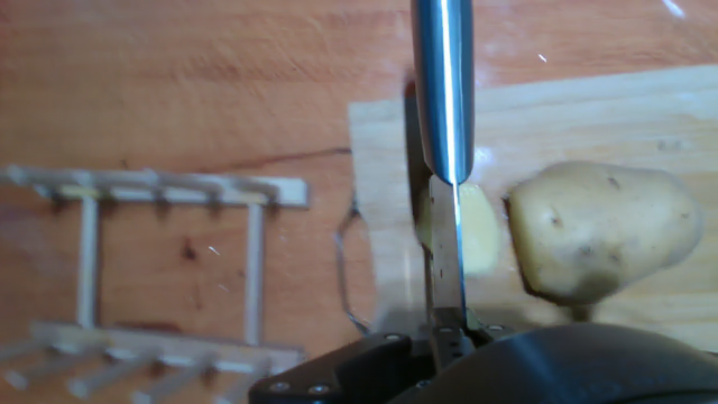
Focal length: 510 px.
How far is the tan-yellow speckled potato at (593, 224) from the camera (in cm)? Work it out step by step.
True size: about 10.4 cm
Endpoints: (518, 260), (681, 182)
Apparent size = sqrt((681 - 518)^2 + (260 - 182)^2) = 181 px
Depth = focal length * true size / apparent size = 510 * 10.4 / 181 = 29.3 cm
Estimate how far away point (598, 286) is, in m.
0.30
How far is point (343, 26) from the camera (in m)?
0.39
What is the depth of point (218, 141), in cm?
39.9
